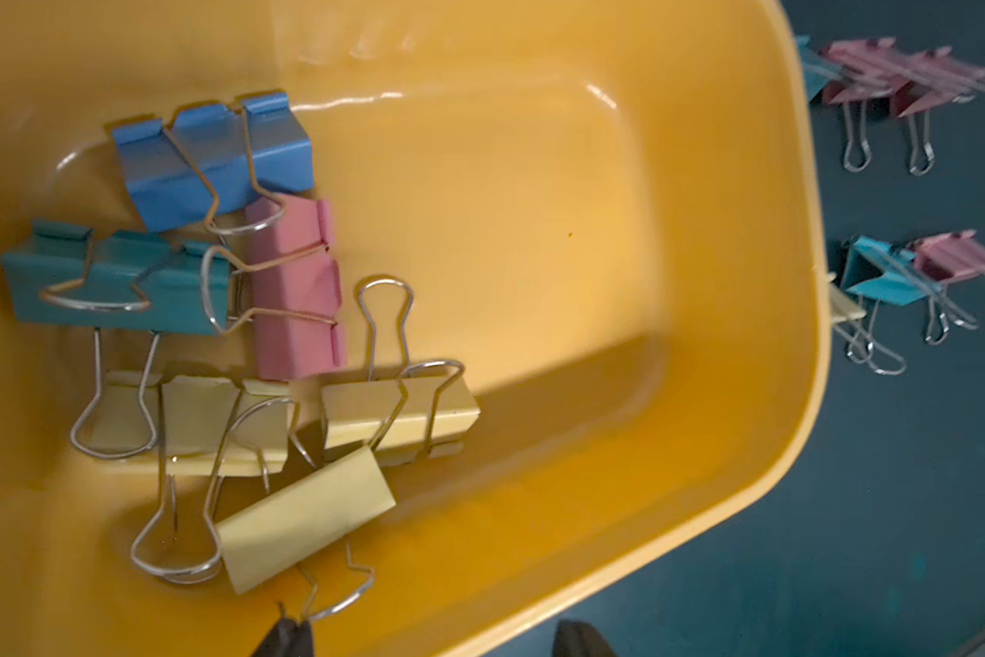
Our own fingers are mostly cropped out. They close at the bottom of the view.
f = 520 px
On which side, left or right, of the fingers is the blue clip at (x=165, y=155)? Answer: left
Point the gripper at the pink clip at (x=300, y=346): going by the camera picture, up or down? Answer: up
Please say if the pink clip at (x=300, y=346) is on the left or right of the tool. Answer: left
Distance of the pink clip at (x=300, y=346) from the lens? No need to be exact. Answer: 0.15 metres
